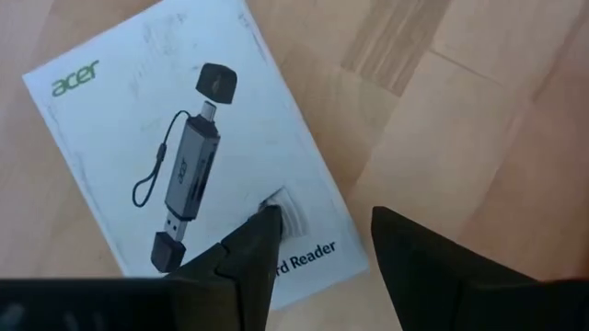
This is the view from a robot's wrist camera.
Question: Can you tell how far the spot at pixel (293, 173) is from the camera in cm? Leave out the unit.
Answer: 11.3

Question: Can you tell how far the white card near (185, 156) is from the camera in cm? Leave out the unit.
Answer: 11.2

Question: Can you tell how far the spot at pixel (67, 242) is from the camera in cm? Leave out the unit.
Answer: 12.3

